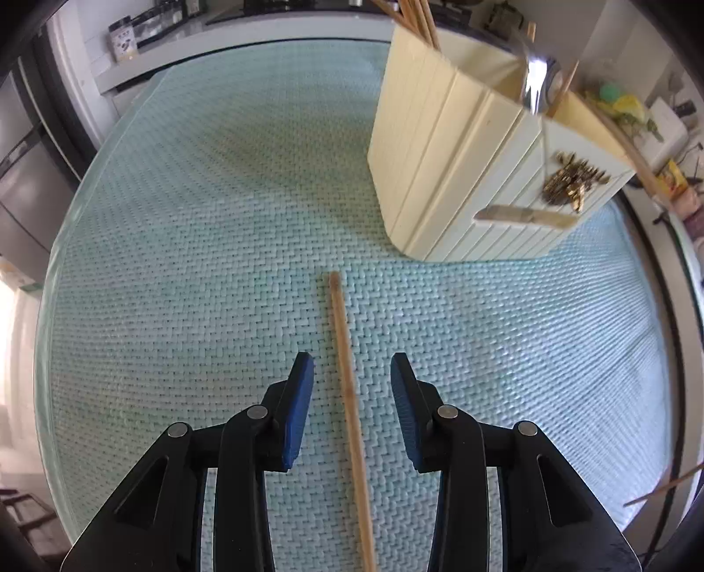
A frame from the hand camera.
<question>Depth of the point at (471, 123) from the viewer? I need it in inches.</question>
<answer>approximately 3.1 inches</answer>
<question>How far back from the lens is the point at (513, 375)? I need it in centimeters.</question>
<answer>approximately 15.4 centimeters</answer>
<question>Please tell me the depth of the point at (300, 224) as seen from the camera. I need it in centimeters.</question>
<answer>approximately 18.1 centimeters</answer>
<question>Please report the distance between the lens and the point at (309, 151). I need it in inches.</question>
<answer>approximately 8.3 inches</answer>
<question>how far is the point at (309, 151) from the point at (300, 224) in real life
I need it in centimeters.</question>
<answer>approximately 8.0 centimeters</answer>
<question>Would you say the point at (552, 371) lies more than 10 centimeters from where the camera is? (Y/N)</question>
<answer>Y</answer>
